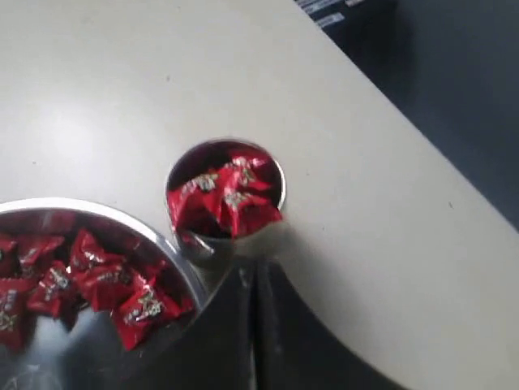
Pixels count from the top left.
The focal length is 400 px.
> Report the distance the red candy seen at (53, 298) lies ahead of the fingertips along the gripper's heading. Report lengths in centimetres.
Approximately 10 centimetres
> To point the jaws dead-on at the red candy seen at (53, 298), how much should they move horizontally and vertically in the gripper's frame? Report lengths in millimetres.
123 millimetres left / 83 millimetres down
